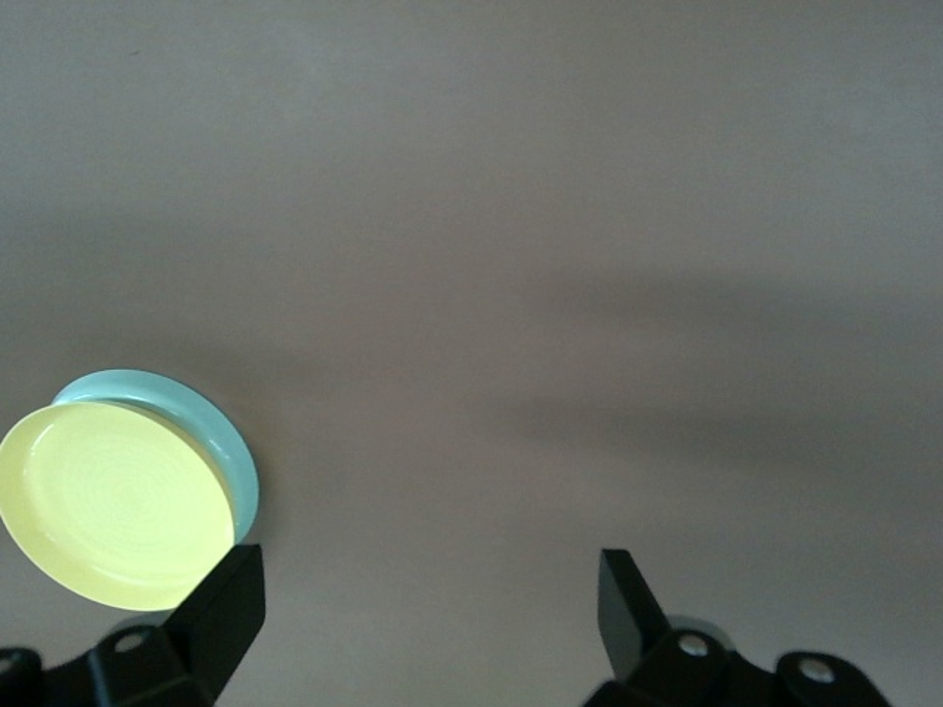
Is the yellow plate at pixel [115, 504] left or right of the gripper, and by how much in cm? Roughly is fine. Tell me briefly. About 27 cm to the left.
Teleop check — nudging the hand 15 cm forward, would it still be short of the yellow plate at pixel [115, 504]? Yes.
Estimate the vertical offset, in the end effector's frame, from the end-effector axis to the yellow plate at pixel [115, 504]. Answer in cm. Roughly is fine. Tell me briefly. Move the gripper 9 cm down.
